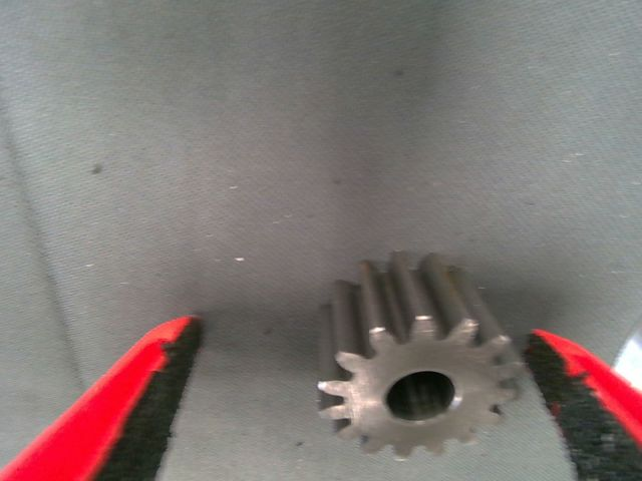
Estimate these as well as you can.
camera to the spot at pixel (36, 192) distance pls 8.1cm.
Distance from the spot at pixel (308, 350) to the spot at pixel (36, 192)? 7.3cm.
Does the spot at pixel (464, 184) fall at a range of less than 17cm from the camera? Yes.
